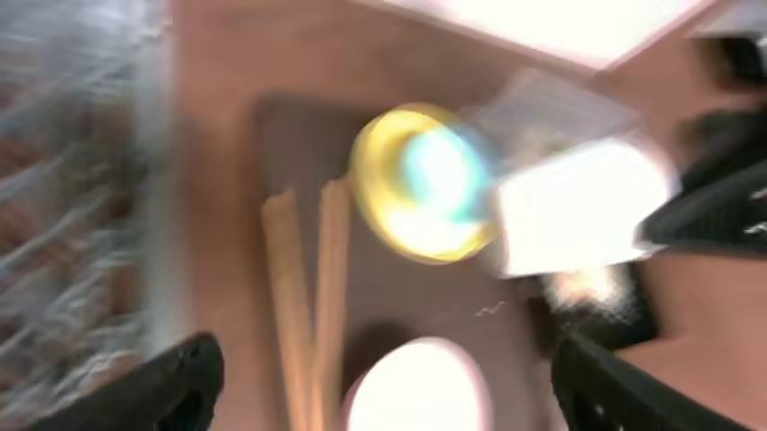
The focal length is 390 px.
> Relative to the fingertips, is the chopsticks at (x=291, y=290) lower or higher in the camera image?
Higher
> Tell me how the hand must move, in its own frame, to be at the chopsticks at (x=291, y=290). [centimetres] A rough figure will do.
8 cm left; 13 cm down; 20 cm forward
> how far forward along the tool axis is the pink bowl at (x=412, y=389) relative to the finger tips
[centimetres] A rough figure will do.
About 17 cm
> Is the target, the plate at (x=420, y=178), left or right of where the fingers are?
Right
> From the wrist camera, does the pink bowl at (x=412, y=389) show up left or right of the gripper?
Right
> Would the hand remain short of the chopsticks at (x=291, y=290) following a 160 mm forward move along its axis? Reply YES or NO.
YES
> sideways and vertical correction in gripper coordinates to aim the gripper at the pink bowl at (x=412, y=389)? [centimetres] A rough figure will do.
2 cm right; 22 cm down
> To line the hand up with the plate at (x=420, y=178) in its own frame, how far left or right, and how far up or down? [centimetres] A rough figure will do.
4 cm right; 8 cm down
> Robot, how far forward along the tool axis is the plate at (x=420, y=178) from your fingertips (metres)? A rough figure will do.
About 0.32 m
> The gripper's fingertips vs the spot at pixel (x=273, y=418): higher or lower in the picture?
Higher
